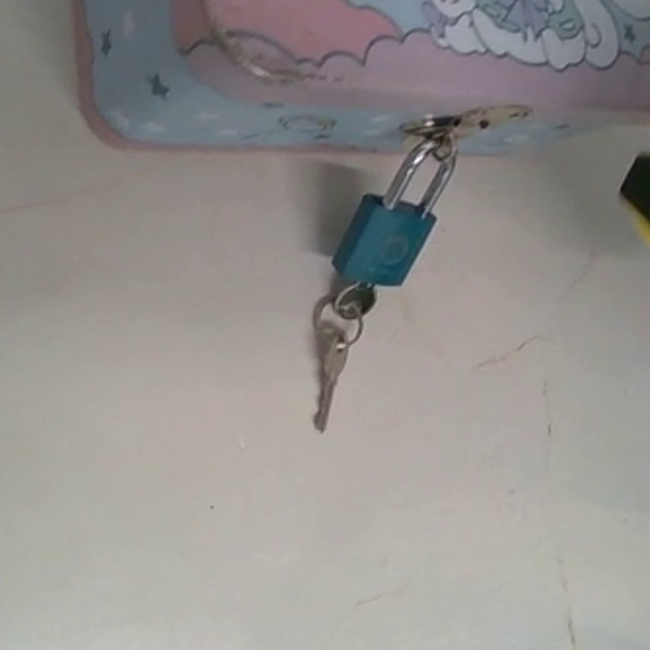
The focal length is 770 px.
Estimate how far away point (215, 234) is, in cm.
21.7
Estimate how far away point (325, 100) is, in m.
0.160
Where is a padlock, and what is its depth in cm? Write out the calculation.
Location: (386, 232)
Edges: (363, 283), (436, 137)
Size in the image = √((436 - 363)² + (283 - 137)²) = 163 px
True size ≈ 4.8 cm
Depth = focal length · true size / size in the image = 770 · 4.8 / 163 = 22.7 cm
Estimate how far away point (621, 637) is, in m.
0.299
